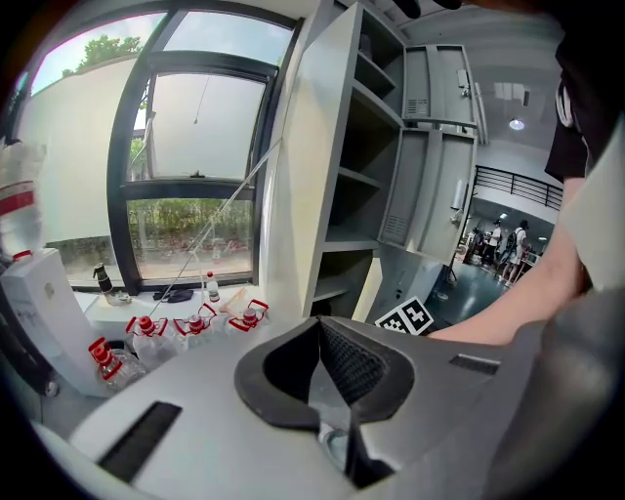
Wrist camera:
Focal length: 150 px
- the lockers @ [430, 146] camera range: 348 mm.
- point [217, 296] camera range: 788 mm.
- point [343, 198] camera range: 684 mm.
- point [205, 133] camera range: 724 mm.
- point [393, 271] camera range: 693 mm.
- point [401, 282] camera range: 822 mm.
